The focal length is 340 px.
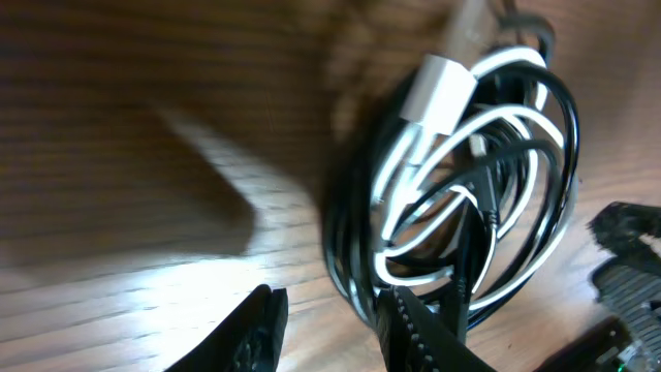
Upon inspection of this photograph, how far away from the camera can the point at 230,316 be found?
0.234 feet

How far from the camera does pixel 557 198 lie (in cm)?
15.1

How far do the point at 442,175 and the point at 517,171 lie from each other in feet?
0.119

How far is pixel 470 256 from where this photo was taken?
136mm

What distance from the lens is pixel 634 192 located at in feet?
0.868

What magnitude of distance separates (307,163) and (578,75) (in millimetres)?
142

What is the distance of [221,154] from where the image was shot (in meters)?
0.088

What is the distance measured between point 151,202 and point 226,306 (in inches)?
1.79

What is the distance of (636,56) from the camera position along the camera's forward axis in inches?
6.90

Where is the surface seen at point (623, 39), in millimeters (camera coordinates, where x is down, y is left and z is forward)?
(-71, -141, 162)

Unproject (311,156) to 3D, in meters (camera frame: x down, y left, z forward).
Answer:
(-0.009, 0.007, 0.102)

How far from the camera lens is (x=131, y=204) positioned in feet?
0.269

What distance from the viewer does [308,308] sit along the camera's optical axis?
5.15 inches

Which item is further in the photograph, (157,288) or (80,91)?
(157,288)

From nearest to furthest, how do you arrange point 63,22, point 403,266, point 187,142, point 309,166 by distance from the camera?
point 63,22
point 187,142
point 309,166
point 403,266

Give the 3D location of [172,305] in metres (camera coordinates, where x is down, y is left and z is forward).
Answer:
(0.036, 0.048, 0.100)

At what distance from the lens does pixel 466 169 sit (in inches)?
4.81

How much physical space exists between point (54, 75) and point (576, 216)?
0.276 meters

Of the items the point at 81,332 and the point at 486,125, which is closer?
the point at 81,332

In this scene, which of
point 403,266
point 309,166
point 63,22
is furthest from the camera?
point 403,266

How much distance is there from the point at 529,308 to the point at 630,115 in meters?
0.151

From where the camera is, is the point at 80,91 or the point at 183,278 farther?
the point at 183,278

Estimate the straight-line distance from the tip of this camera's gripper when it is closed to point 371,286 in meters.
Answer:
0.031

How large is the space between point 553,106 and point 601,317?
14.50 inches

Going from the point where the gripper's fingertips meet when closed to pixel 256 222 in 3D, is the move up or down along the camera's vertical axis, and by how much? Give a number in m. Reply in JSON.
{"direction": "up", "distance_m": 0.023}

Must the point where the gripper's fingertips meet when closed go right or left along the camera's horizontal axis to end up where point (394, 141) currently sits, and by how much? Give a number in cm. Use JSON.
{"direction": "right", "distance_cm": 1.9}

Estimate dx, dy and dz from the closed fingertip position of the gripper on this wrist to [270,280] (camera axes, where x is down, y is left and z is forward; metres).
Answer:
(-0.001, 0.021, 0.020)
